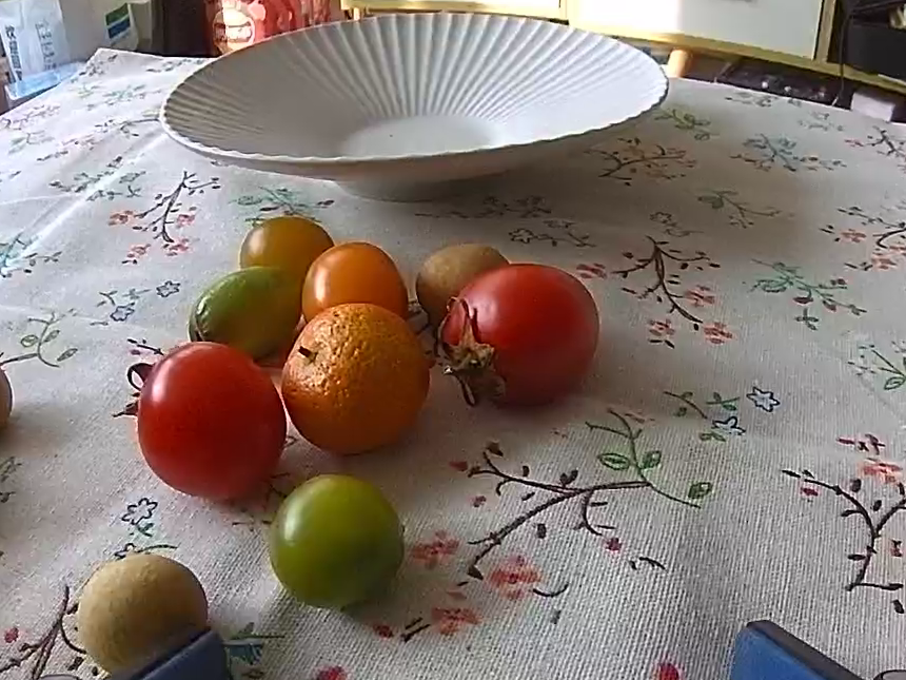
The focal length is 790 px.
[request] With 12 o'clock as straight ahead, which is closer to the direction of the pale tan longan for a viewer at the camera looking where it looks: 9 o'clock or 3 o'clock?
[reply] 9 o'clock
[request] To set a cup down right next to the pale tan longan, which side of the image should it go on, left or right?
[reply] left
